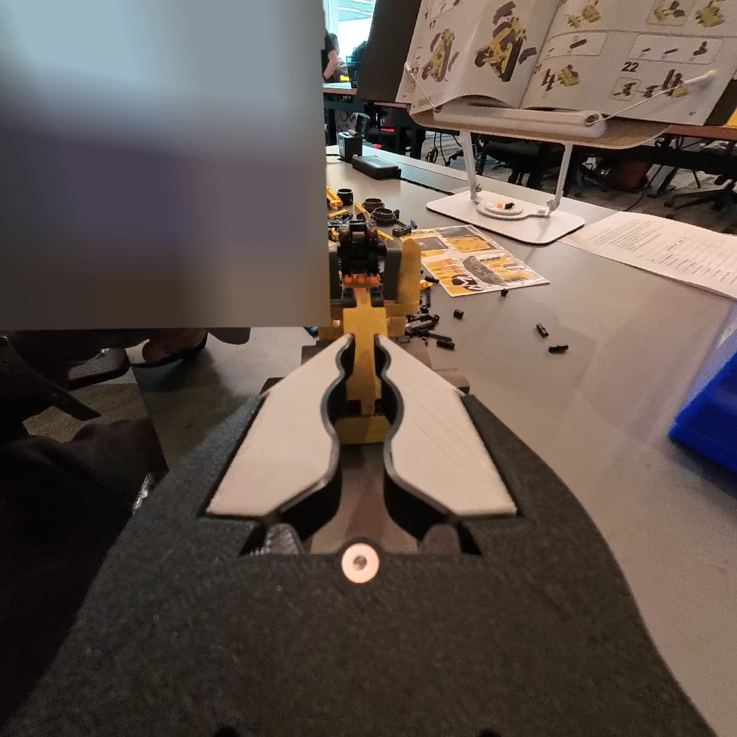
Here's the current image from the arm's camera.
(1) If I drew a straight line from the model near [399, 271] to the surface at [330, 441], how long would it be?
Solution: 0.119 m
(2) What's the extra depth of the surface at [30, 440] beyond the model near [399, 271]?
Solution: 0.128 m
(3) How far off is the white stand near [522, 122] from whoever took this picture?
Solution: 0.372 m
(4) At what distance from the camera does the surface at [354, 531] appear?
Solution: 0.168 m
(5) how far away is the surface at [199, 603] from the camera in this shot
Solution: 0.047 m
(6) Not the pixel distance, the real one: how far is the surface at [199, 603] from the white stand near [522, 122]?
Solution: 0.511 m
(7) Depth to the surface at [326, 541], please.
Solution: 0.164 m
